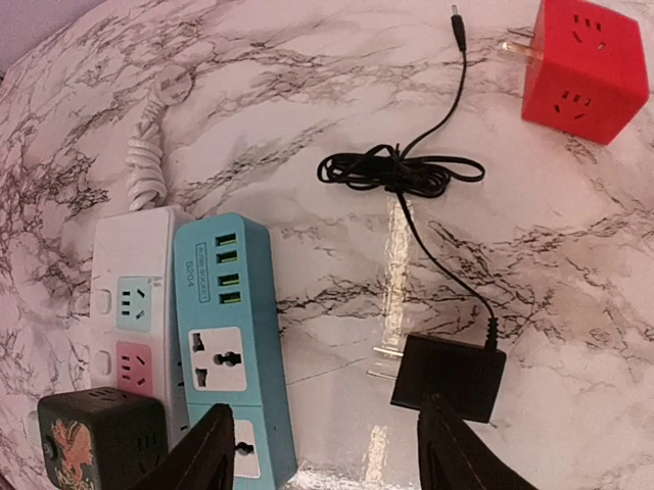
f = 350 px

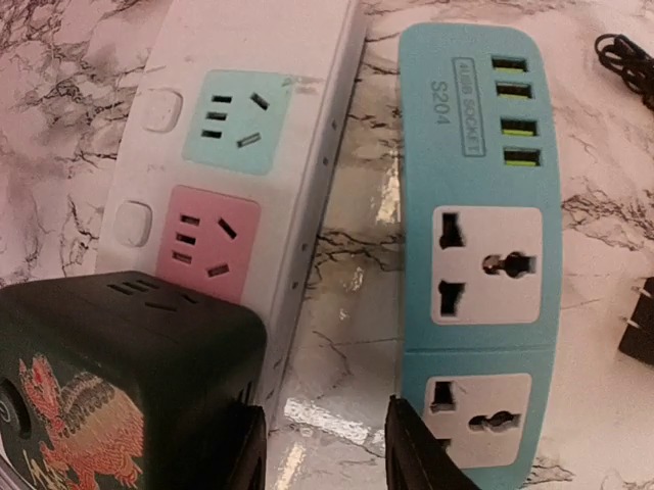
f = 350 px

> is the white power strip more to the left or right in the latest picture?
Left.
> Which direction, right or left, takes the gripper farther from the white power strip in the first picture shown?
Right.
